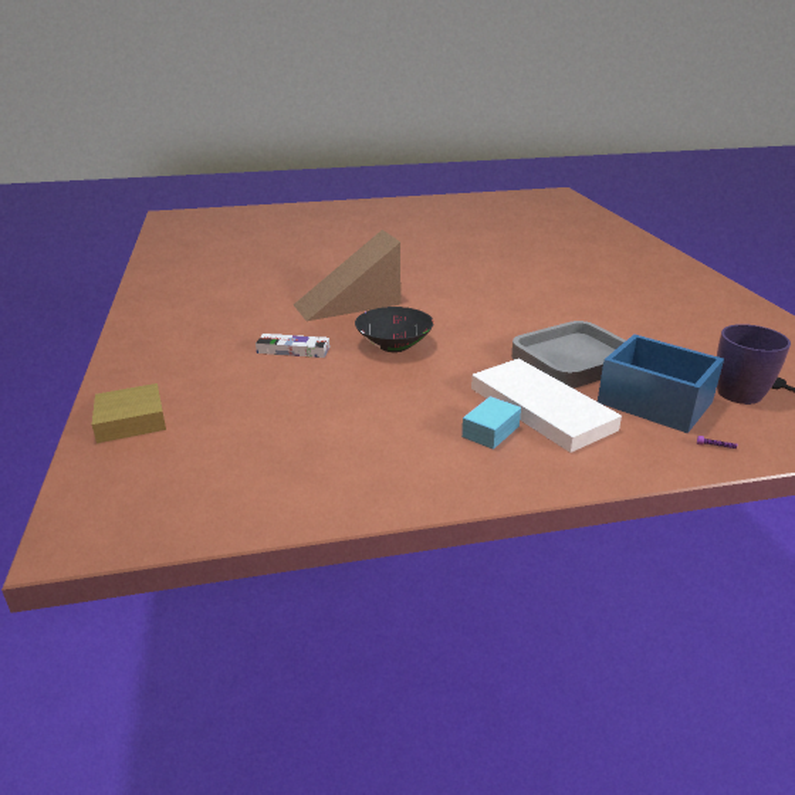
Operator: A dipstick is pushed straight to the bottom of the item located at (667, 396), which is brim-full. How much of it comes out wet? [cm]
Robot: 5.0
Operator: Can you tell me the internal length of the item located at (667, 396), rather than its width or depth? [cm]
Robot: 9.1
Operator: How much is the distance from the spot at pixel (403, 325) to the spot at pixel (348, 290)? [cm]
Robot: 11.2
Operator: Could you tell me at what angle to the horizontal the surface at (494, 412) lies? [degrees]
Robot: 0
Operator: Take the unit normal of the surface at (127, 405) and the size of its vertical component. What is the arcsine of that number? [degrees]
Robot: 78
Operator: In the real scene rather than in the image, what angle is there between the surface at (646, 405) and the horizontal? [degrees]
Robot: 90
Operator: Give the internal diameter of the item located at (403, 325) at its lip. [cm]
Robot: 10.0
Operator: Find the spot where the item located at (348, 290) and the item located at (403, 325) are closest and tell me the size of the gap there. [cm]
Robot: 7.4
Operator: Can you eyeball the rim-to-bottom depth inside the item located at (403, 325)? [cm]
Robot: 3.2
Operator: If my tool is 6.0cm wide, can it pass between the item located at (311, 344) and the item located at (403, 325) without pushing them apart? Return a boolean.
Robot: false
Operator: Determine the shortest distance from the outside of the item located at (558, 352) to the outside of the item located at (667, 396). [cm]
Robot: 0.7
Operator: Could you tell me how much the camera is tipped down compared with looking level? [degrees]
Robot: 30
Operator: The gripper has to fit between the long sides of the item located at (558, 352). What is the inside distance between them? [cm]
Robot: 10.0
